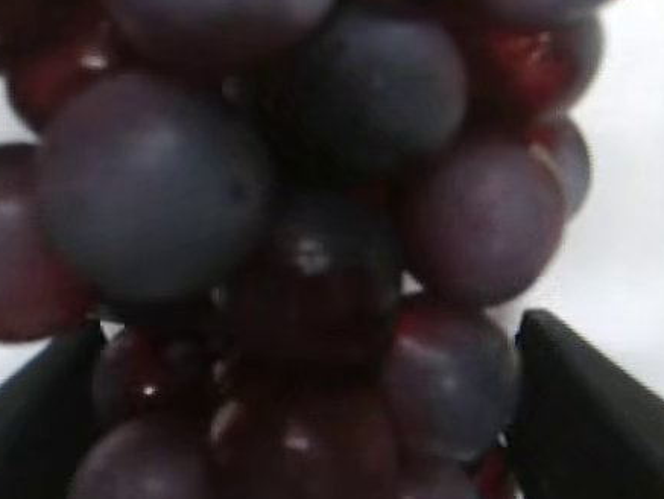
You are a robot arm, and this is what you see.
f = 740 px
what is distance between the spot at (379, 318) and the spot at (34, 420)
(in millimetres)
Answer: 45
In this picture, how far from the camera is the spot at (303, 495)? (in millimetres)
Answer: 71
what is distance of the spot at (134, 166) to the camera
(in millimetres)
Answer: 59
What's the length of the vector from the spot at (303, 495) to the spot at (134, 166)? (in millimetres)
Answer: 35
